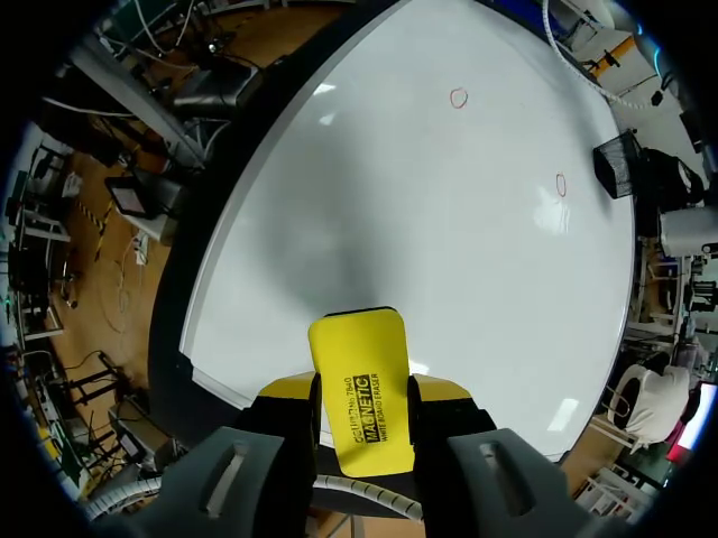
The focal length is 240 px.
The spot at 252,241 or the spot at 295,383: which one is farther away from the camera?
The spot at 252,241
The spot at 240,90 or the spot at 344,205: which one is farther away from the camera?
The spot at 240,90
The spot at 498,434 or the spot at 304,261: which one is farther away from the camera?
The spot at 304,261
